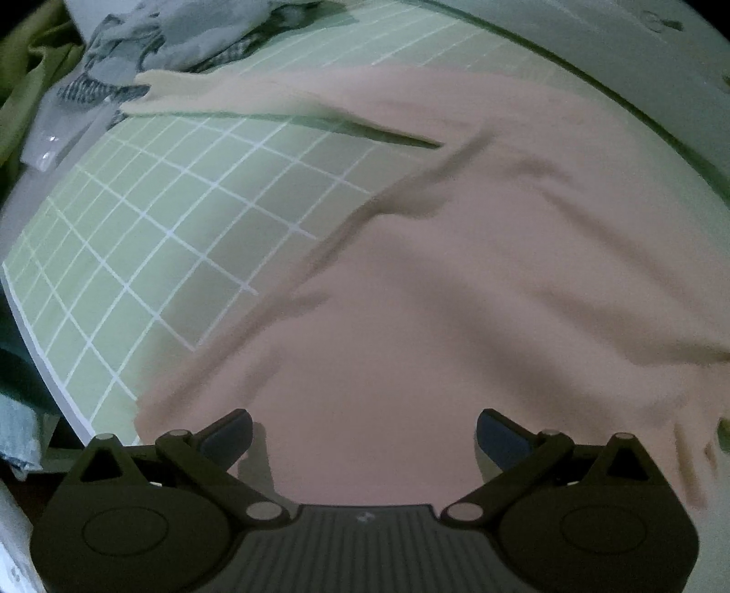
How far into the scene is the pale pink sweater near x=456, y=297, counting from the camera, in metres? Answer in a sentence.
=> In this image, the depth of the pale pink sweater near x=456, y=297 is roughly 0.189 m.
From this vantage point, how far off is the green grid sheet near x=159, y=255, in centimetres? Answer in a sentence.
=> The distance between the lens and the green grid sheet near x=159, y=255 is 19.3 cm.
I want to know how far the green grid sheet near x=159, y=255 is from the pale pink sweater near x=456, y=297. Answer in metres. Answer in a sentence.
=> The green grid sheet near x=159, y=255 and the pale pink sweater near x=456, y=297 sit about 0.193 m from each other.
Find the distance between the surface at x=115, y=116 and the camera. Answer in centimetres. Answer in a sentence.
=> The camera sees the surface at x=115, y=116 at a depth of 25.1 cm.
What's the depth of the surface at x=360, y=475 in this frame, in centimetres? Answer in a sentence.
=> Relative to the camera, the surface at x=360, y=475 sits at a depth of 15.3 cm.
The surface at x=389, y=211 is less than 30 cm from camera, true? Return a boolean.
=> true
